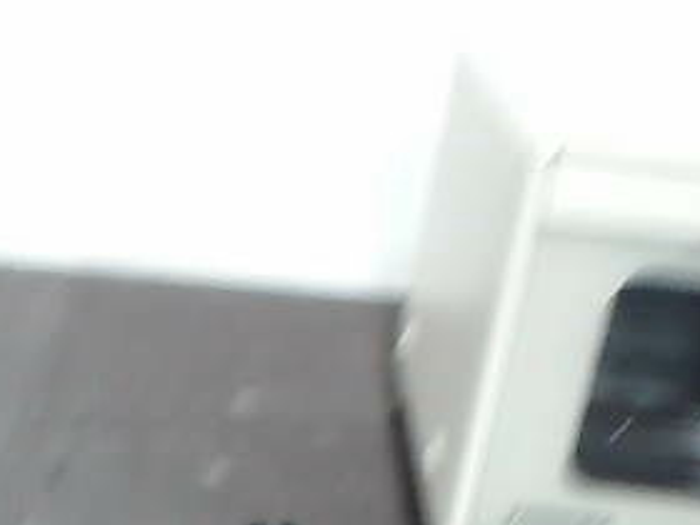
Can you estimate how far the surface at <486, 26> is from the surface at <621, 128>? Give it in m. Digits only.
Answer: 0.329
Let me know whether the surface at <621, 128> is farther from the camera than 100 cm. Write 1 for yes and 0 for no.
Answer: 0
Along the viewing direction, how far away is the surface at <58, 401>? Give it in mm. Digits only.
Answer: 580
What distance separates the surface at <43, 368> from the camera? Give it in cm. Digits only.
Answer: 61.5
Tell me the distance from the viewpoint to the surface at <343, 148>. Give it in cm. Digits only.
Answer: 74.5
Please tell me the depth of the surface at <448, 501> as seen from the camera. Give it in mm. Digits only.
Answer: 462
